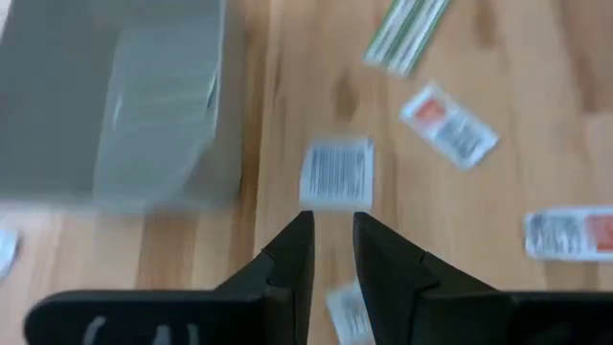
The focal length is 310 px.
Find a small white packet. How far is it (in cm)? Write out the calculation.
Position in the image: (439, 119)
Edges: (414, 98), (484, 155)
Span in pixels = √((484 - 414)² + (155 - 98)²) = 90 px
Physical span ≈ 6.2 cm
Distance = focal length · physical span / span in pixels = 310 · 6.2 / 90 = 21.4 cm
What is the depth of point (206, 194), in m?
0.185
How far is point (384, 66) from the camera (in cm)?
23.7
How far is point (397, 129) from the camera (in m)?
0.222
